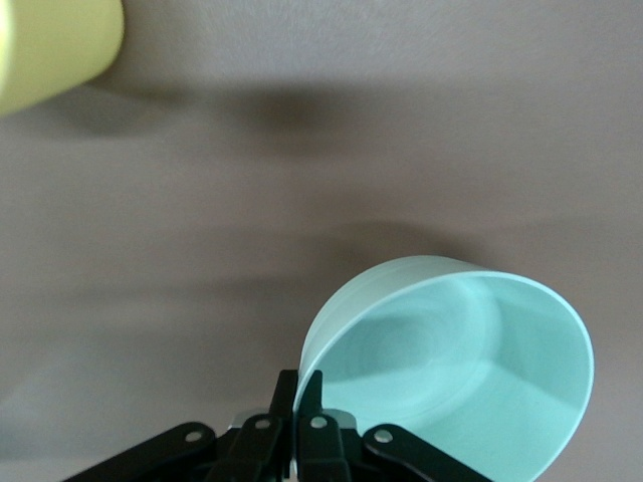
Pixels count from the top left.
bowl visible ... yes
